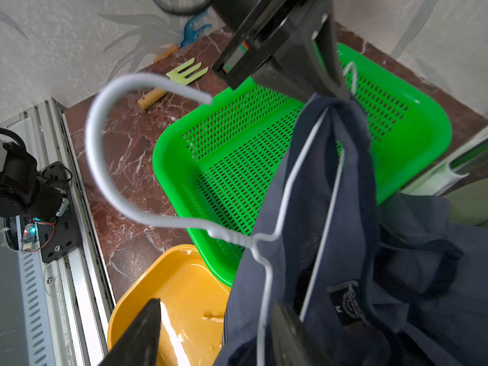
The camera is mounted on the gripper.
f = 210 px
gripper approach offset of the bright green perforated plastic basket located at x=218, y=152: 33.4cm.
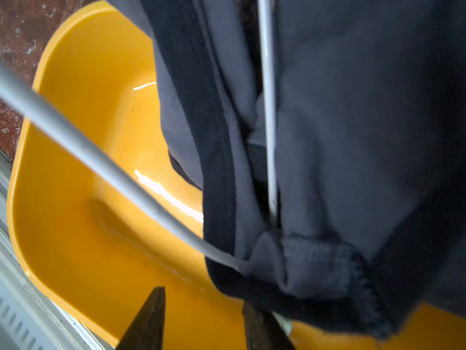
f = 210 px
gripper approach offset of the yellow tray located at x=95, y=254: 5.4cm.
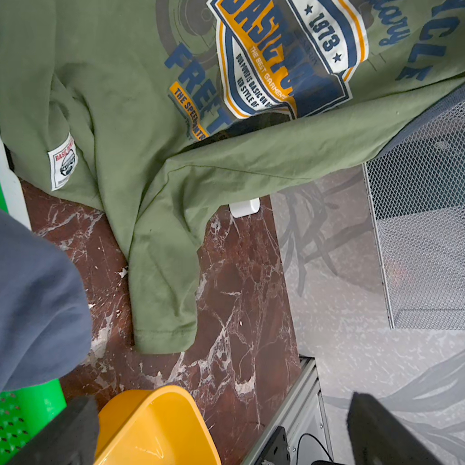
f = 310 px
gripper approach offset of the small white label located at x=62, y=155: 19.5cm.
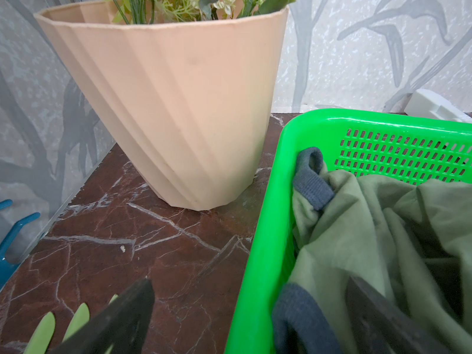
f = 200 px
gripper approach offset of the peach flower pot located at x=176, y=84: 7.5cm.
